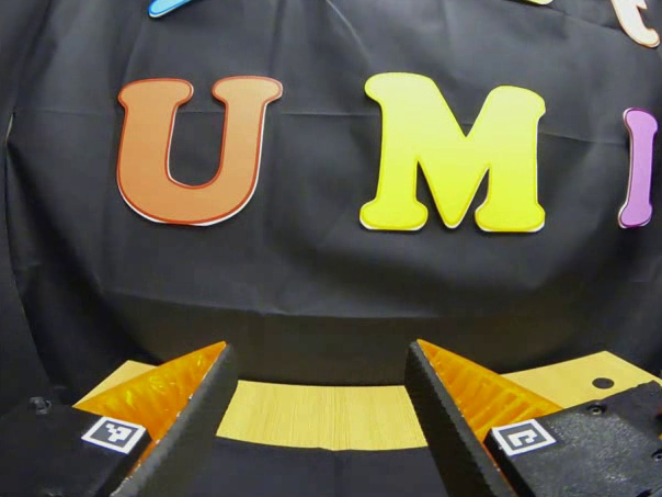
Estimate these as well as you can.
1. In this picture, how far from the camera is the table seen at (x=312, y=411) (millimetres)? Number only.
533
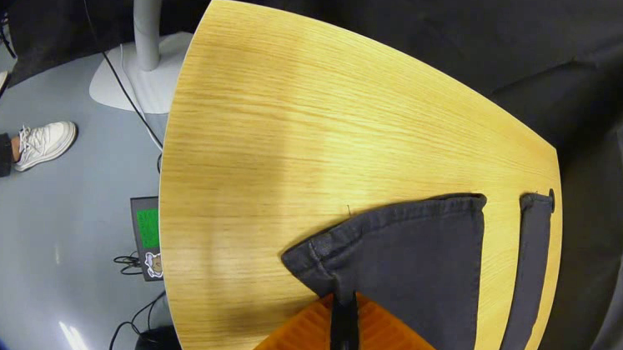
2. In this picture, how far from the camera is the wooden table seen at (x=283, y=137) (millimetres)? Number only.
136
